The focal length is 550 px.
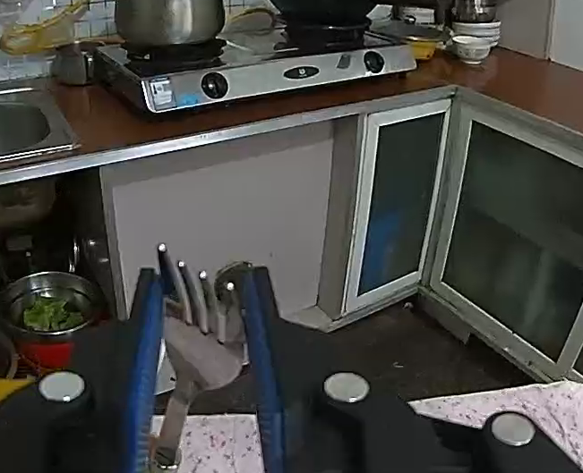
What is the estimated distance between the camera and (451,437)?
3.00 inches

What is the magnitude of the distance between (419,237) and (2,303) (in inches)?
44.39

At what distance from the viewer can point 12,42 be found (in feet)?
3.825

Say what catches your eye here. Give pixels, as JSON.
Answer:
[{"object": "green-handled fork", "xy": [190, 384]}]

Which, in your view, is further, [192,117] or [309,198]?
[309,198]

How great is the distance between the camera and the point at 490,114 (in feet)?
4.221

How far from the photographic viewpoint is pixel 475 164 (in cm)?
140.4

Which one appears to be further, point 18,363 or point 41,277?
point 41,277

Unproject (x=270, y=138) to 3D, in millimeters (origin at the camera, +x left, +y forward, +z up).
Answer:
(44, 1183, 213)

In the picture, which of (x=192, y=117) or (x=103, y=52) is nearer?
(x=192, y=117)

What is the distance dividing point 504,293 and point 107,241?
3.429 feet

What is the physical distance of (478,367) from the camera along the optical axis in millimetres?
1514

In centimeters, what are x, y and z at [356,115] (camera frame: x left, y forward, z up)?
(-15.1, 122.4, 26.9)

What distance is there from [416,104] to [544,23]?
0.734 metres

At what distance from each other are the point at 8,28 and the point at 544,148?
1330 mm

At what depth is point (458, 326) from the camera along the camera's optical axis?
1.594 meters

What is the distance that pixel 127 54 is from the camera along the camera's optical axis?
3.702 ft

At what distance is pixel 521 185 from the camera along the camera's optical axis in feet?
4.286
